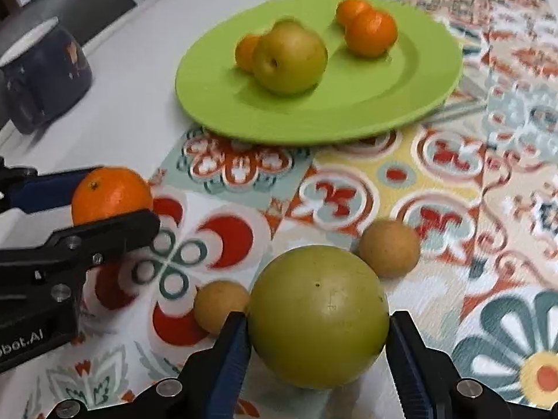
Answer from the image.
the large green fruit near 318,304 grip opening (m)	0.045
the green plate camera depth (m)	0.229
the large green fruit near 318,304 z distance from camera (m)	0.105
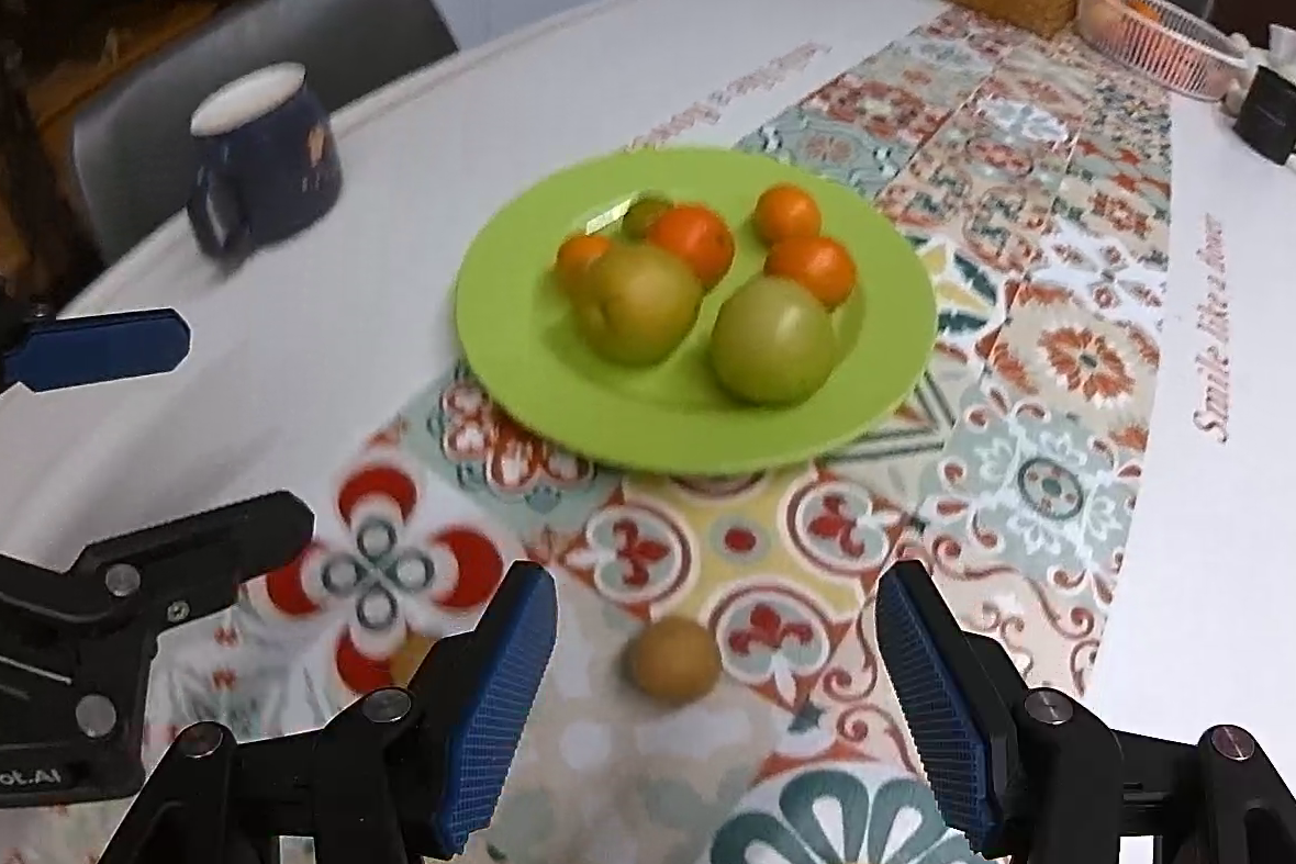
the big green fruit near 775,351 grip opening (m)	0.048
the big green fruit near 775,351 camera depth (m)	0.247
the plate z distance from camera (m)	0.258
